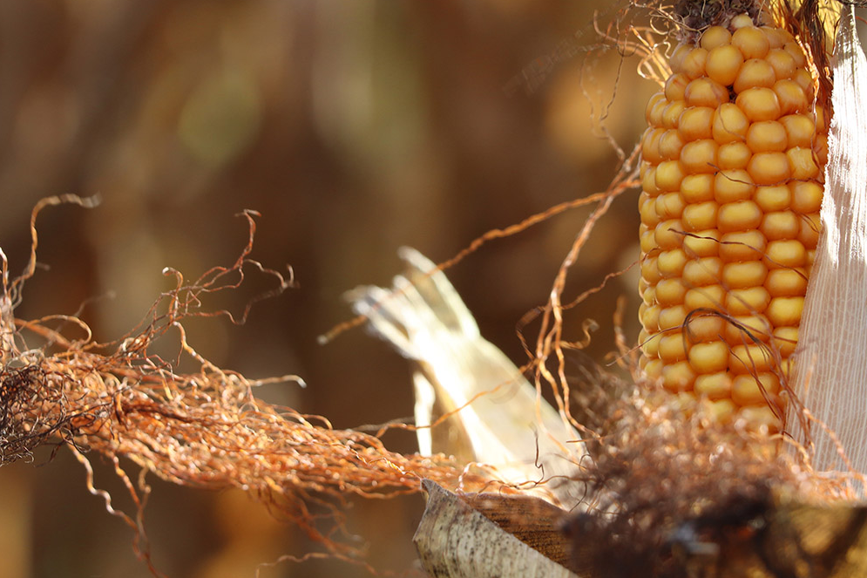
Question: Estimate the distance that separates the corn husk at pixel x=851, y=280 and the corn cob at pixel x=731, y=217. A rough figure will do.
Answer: 0.03 m.

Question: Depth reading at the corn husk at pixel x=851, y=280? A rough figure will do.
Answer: 0.24 m.

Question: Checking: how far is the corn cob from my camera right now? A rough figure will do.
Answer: 0.25 m.

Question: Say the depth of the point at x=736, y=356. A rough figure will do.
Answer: 0.25 m.

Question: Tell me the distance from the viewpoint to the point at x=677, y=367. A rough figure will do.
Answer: 0.26 m.

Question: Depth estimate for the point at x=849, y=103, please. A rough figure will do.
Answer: 0.26 m.

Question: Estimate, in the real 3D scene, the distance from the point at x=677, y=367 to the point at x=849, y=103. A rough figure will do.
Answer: 0.08 m.

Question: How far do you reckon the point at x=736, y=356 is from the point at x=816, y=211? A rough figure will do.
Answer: 0.04 m.

